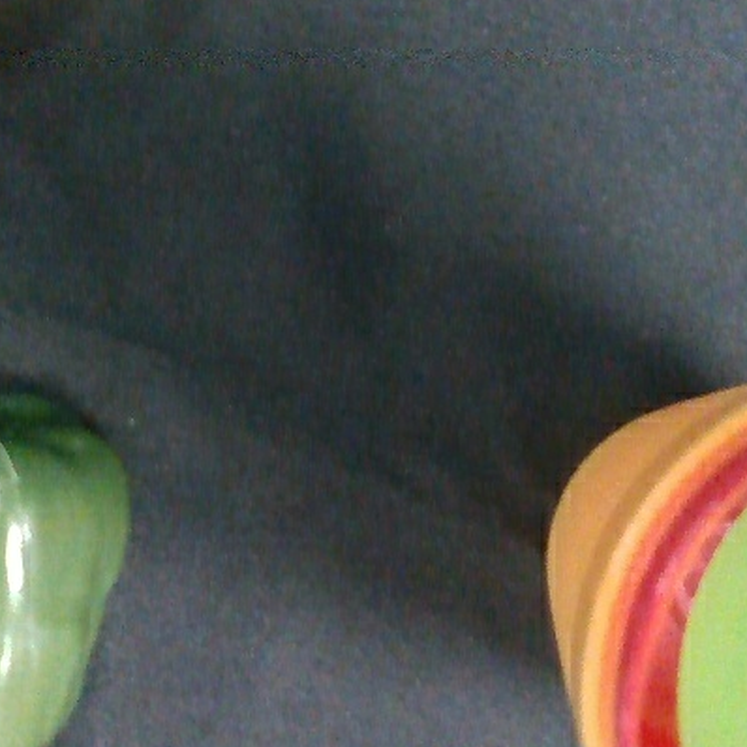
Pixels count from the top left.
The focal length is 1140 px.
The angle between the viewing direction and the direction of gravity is 2 degrees.
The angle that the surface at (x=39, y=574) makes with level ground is 39 degrees.
